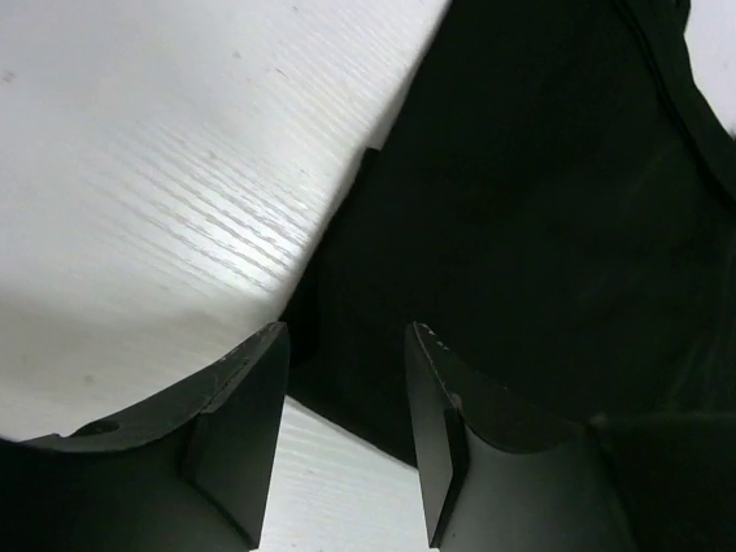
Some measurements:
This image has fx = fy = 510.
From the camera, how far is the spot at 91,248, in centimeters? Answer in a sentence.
In this image, the depth of the spot at 91,248 is roughly 14.9 centimeters.
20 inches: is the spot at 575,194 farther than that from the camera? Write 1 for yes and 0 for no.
0
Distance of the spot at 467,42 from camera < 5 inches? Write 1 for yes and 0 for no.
0
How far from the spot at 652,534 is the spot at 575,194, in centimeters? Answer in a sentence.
The direct distance between the spot at 575,194 and the spot at 652,534 works out to 27.2 centimeters.
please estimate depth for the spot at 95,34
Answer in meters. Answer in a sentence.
Looking through the camera, the spot at 95,34 is about 0.145 meters away.
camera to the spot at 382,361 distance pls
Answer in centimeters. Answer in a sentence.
The range from the camera to the spot at 382,361 is 21.4 centimeters.
